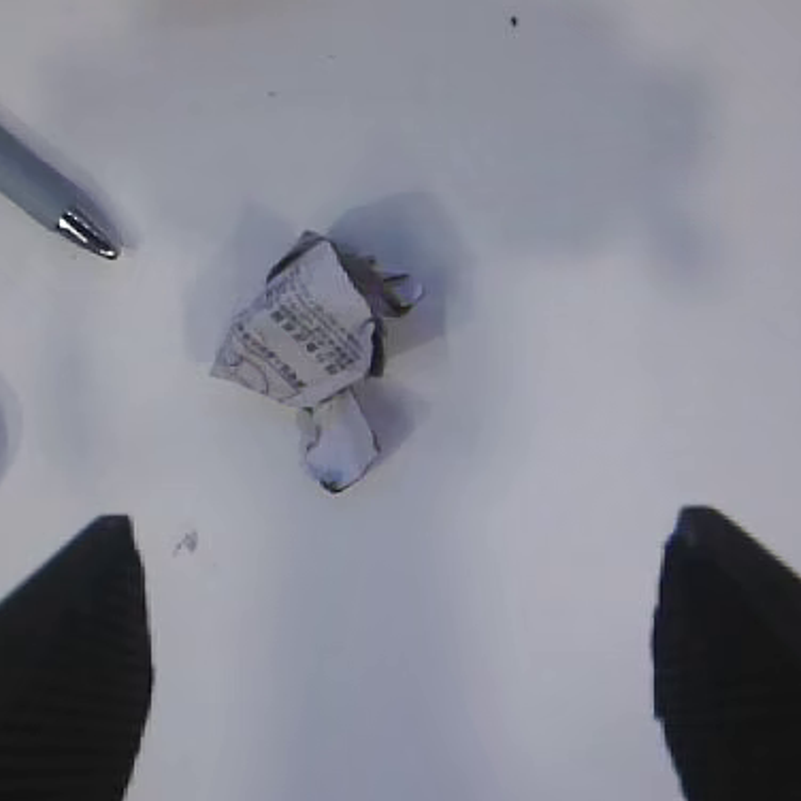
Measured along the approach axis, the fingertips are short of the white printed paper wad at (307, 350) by 13.3 cm.
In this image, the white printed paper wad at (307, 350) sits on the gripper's left.
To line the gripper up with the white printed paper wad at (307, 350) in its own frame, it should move 1.9 cm left and 4.0 cm down.
